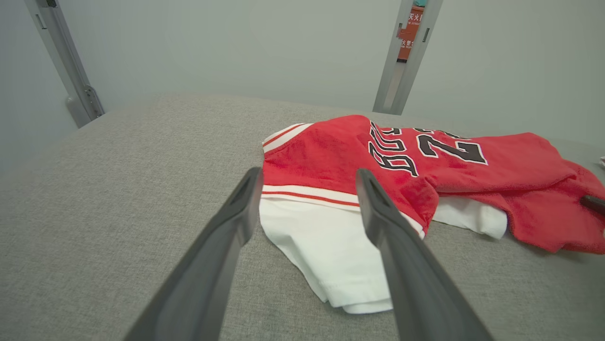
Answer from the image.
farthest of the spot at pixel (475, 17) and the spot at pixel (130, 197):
spot at pixel (475, 17)
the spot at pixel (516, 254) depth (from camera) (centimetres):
21
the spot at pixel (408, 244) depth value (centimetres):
7
